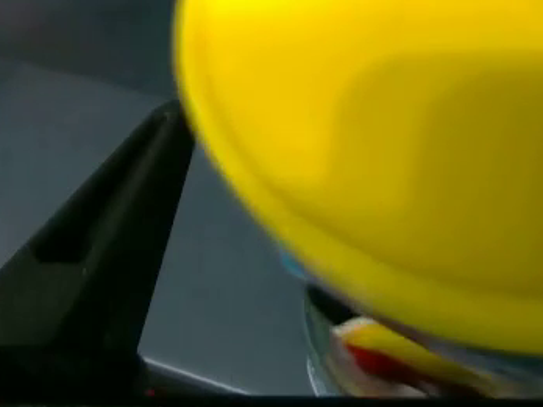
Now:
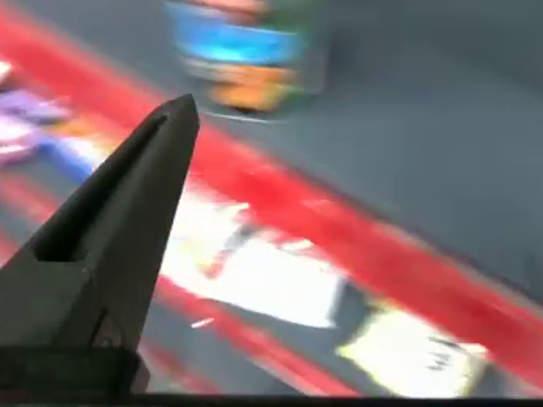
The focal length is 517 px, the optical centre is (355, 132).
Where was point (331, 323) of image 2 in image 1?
out of view
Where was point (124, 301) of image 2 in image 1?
on the gripper
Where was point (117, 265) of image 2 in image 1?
on the gripper
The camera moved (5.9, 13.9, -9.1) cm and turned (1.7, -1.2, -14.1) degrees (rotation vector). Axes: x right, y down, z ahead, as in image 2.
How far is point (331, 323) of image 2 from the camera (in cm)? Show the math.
Match in image 1: out of view, so can't triangulate
Depth: about 64.6 cm
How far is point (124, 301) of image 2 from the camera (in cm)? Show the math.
Match in image 1: it moves with the camera, so can't triangulate
Depth: about 8.6 cm
